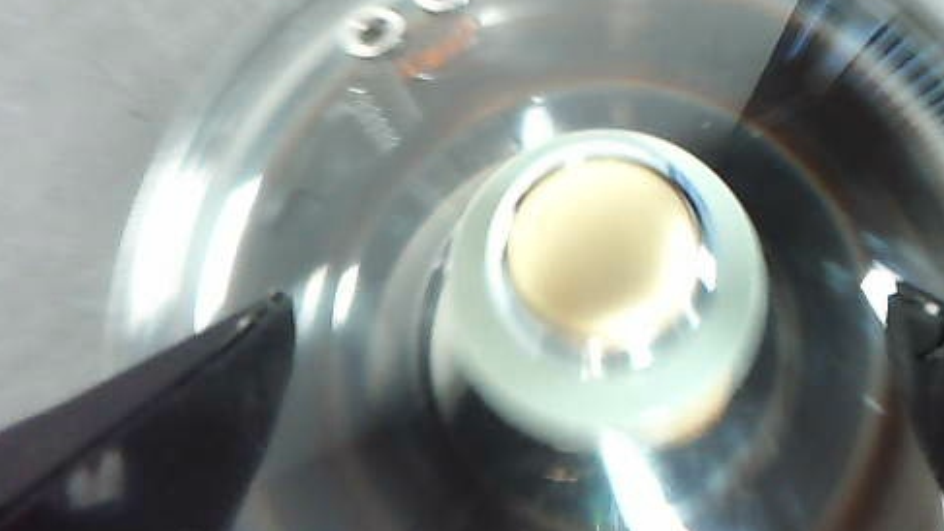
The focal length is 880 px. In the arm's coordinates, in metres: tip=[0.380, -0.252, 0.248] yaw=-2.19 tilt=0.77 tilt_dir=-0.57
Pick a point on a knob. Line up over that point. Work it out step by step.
Knob: pixel (597, 291)
Where the gripper would land: (604, 366)
Gap right in the image: about -0.001 m
Gap up in the image: about 0.013 m
Image right, in the arm's axes = (cos(yaw), sin(yaw)) = (cos(-2.19), sin(-2.19)) = (-0.580, -0.814)
Image up, in the arm's axes = (-sin(yaw), cos(yaw)) = (0.814, -0.580)
Move = gap right * image right + gap up * image up = -0.001 * (-0.580, -0.814) + 0.013 * (0.814, -0.580) = (0.011, -0.007) m
Goal = tip + move = (0.380, -0.252) + (0.011, -0.007) = (0.391, -0.259) m
Length of the move = sqrt(0.011^2 + (-0.007)^2) = 0.013 m
Lined up before the move (within 0.02 m)? 0.013 < 0.02, so yes
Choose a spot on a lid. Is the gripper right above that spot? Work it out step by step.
Lid: pixel (305, 156)
Where the gripper would land: (604, 366)
Gap right in the image: about -0.088 m
Gap up in the image: about 0.070 m
Image right, in the arm's axes = (cos(yaw), sin(yaw)) = (cos(-2.19), sin(-2.19)) = (-0.580, -0.814)
Image up, in the arm's axes = (-sin(yaw), cos(yaw)) = (0.814, -0.580)
Move = gap right * image right + gap up * image up = -0.088 * (-0.580, -0.814) + 0.070 * (0.814, -0.580) = (0.108, 0.031) m
Goal = tip + move = (0.380, -0.252) + (0.108, 0.031) = (0.488, -0.221) m
Length of the move = sqrt(0.108^2 + 0.031^2) = 0.112 m
Lined up (within 0.02 m)? 0.112 >= 0.02, so no
